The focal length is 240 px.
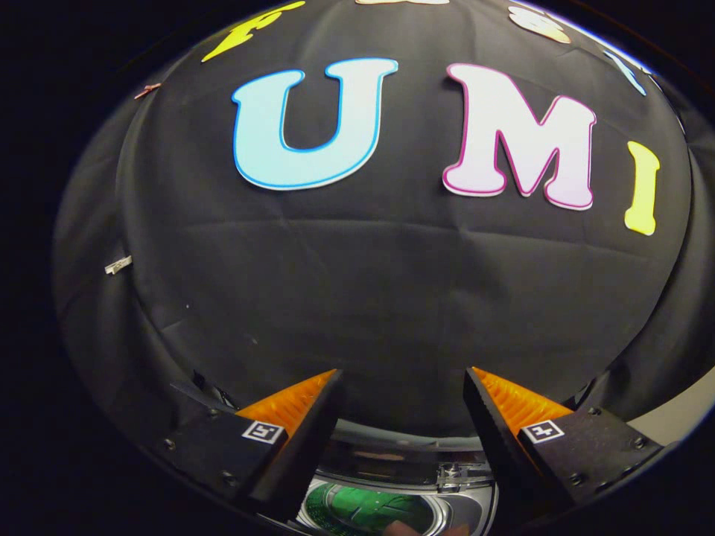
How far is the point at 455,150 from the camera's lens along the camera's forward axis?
1.119ft

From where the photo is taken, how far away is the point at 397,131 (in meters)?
0.345

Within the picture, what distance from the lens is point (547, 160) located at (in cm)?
30.9

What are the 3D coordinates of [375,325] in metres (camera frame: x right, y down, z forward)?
(0.035, 0.139, 0.499)

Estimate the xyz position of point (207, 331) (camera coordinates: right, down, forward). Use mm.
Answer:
(-460, 203, 606)

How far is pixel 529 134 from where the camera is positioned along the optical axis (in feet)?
0.970

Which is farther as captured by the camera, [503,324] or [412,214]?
[503,324]

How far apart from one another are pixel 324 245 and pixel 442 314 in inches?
11.14

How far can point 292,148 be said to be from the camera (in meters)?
0.379

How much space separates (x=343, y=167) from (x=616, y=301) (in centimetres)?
78.9

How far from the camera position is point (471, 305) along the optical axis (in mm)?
452

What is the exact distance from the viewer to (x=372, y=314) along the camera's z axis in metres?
0.490

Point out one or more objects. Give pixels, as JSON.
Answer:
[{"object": "washing machine", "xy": [402, 465]}]

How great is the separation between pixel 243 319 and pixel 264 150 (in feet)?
1.421

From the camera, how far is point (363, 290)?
0.470m

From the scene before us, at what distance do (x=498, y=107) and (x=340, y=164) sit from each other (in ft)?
1.017

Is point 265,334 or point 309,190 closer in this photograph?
point 309,190

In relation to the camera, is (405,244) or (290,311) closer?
(405,244)
